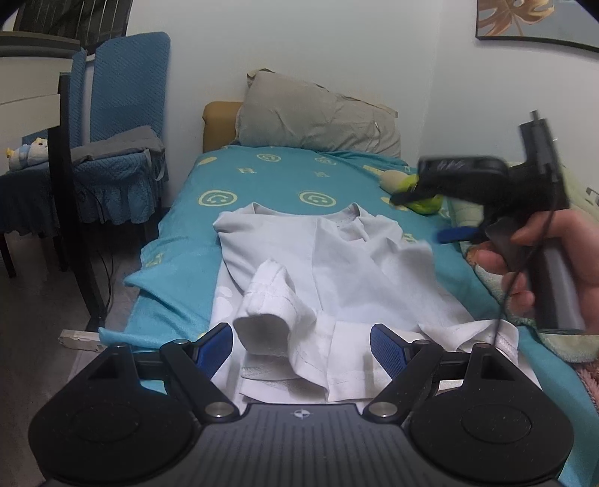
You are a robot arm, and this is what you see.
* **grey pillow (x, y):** [318, 115]
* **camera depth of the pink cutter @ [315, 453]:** not in frame
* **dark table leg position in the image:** [74, 224]
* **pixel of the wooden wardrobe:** not found
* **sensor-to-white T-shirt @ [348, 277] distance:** 26 cm
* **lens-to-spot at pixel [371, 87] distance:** 113 cm
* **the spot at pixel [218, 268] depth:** 33 cm
